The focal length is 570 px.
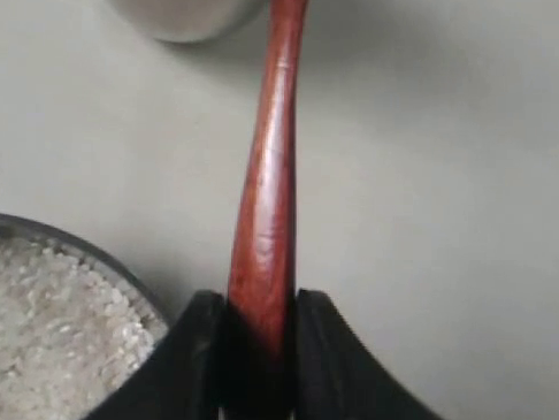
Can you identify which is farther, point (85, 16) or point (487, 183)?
point (487, 183)

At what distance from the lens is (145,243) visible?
218 mm

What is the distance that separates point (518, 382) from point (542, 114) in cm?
12.6

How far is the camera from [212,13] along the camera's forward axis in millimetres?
183

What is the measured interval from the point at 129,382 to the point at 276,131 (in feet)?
0.161

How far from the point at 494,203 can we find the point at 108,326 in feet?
0.597

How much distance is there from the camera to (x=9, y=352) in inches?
6.64

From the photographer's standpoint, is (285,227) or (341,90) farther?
(341,90)

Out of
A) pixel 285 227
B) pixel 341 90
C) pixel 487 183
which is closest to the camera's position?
pixel 285 227

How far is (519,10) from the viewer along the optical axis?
27.7cm

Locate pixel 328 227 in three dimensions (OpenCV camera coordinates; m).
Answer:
(0.021, 0.007, 0.241)

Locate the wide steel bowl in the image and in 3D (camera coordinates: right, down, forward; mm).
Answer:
(71, 245), at (-55, 9, 149)

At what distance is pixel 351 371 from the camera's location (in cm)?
8.7

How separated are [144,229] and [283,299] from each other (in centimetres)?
12.8

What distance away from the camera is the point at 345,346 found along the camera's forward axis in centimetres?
9.4

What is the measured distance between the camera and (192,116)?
0.225 metres

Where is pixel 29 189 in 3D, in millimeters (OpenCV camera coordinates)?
(-91, -8, 206)

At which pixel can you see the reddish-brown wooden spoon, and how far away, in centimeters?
[268, 159], 10.3 centimeters

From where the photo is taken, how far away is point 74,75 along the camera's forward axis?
0.212 meters
